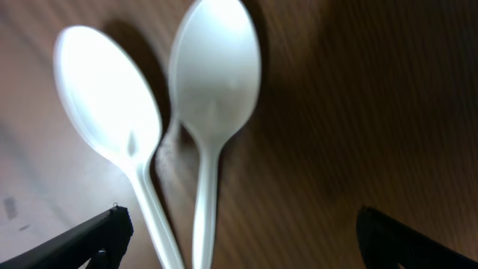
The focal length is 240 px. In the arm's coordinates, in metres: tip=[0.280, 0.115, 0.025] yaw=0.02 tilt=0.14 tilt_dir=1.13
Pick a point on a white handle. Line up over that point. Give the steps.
White handle: pixel (206, 196)
Where the gripper would land: (235, 174)
Gap right in the image: about -0.016 m
Gap up in the image: about -0.013 m
Image right, in the arm's axes = (cos(yaw), sin(yaw)) = (cos(0.02), sin(0.02)) = (1.000, 0.020)
Image up, in the arm's axes = (-sin(yaw), cos(yaw)) = (-0.020, 1.000)
Move = gap right * image right + gap up * image up = -0.016 * (1.000, 0.020) + (-0.013) * (-0.020, 1.000) = (-0.016, -0.013) m
Target = tip + move = (0.280, 0.115) + (-0.016, -0.013) = (0.264, 0.102) m
Distance to move = sqrt((-0.016)^2 + (-0.013)^2) = 0.021 m
Lined up already (within 0.02 m)? 0.021 >= 0.02, so no
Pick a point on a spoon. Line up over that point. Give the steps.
Spoon: pixel (110, 107)
Where the gripper would land: (235, 174)
Gap right in the image: about -0.057 m
Gap up in the image: about 0.038 m
Image right, in the arm's axes = (cos(yaw), sin(yaw)) = (cos(0.02), sin(0.02)) = (1.000, 0.020)
Image up, in the arm's axes = (-sin(yaw), cos(yaw)) = (-0.020, 1.000)
Move = gap right * image right + gap up * image up = -0.057 * (1.000, 0.020) + 0.038 * (-0.020, 1.000) = (-0.058, 0.037) m
Target = tip + move = (0.280, 0.115) + (-0.058, 0.037) = (0.222, 0.152) m
Distance to move = sqrt((-0.058)^2 + 0.037^2) = 0.069 m
Lined up already (within 0.02 m)? 0.069 >= 0.02, so no
